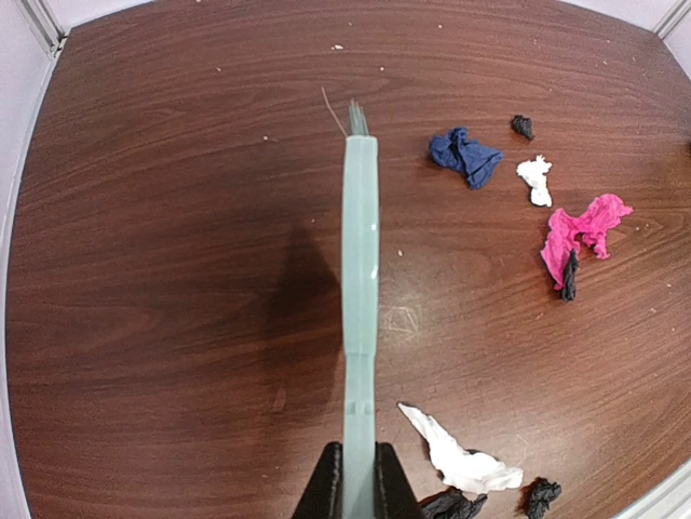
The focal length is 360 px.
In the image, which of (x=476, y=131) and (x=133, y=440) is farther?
(x=476, y=131)

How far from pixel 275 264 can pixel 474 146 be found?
19.6 cm

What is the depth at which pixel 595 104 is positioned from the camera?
366mm

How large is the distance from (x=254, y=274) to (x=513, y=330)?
8.17 inches

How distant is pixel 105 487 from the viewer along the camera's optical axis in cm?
20.3

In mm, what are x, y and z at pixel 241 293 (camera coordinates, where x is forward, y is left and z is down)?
(259, 84, 17)

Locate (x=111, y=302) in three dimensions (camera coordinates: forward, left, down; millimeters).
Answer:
(245, 194, 25)

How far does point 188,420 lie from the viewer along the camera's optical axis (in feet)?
0.75

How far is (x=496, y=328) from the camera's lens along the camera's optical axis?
0.887ft

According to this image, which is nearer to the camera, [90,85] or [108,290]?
[108,290]

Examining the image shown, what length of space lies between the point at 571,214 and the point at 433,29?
0.880ft

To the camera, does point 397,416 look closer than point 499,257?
Yes

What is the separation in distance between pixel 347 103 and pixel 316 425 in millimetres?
277

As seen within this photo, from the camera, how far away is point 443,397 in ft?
0.82

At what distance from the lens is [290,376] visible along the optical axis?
0.25 m

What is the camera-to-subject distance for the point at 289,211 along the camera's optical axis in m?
0.28

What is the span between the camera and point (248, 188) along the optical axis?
0.28 metres

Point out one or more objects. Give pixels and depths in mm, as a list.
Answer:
- mint-green hand brush (360,270): 97 mm
